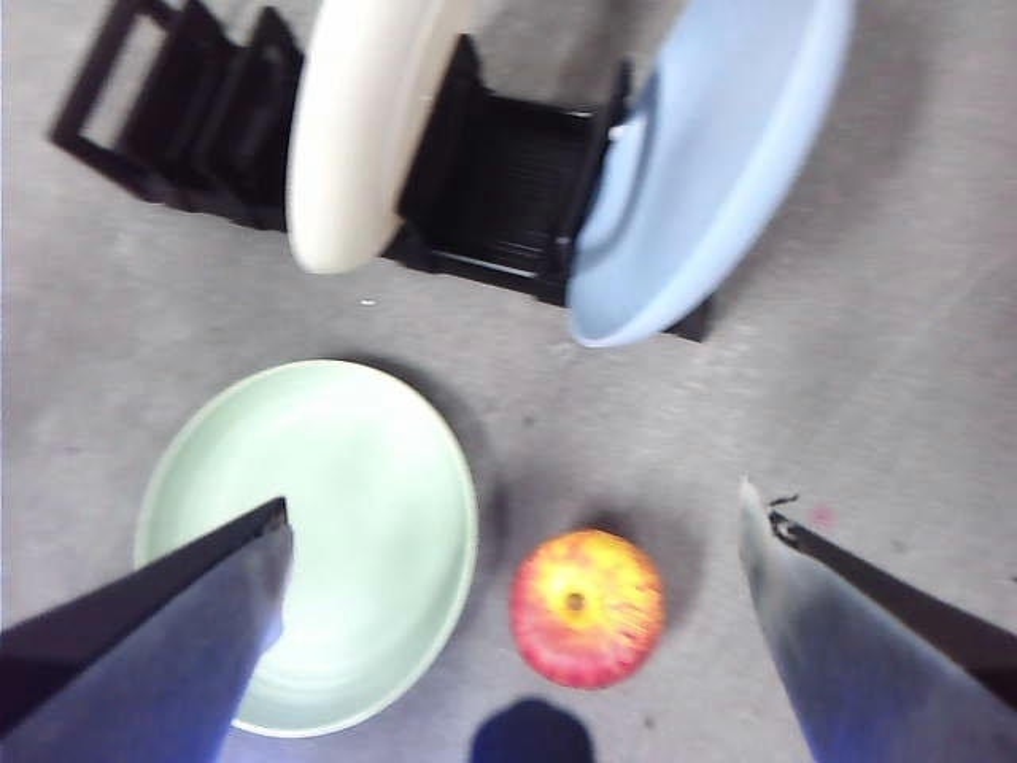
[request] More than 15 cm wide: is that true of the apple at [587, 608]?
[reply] no
